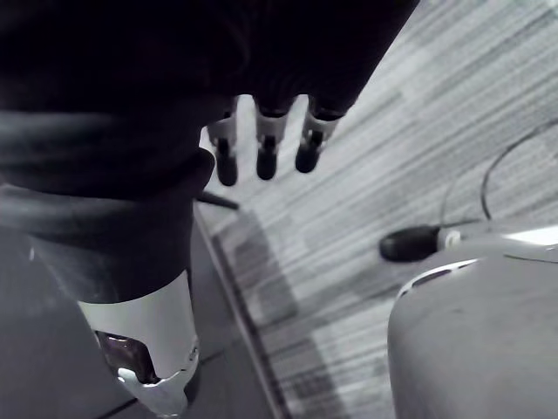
Please tell me the depth of the spot at pixel 404,47 as seen from the camera. Reply in plain English.
Answer: The image puts the spot at pixel 404,47 at a depth of 57 centimeters.
Please tell me the depth of the spot at pixel 545,158 as seen from the camera. Reply in plain English.
Answer: The image puts the spot at pixel 545,158 at a depth of 47 centimeters.
Please tell me the depth of the spot at pixel 542,130 as seen from the camera. Reply in plain English.
Answer: The image puts the spot at pixel 542,130 at a depth of 47 centimeters.
